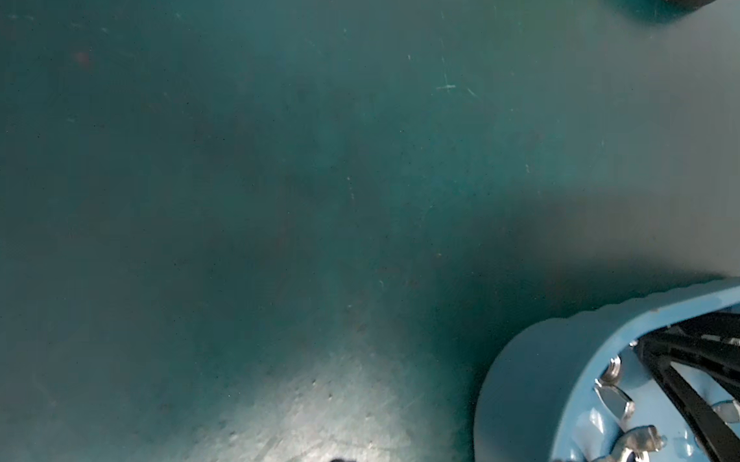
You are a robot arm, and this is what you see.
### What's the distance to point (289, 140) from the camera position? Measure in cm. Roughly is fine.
16 centimeters or so.

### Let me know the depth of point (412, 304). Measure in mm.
I'd say 166 millimeters.

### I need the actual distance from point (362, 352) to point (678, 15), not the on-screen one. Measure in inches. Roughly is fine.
Just about 9 inches.

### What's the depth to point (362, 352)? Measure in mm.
160 millimeters.

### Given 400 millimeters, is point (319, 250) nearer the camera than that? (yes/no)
yes

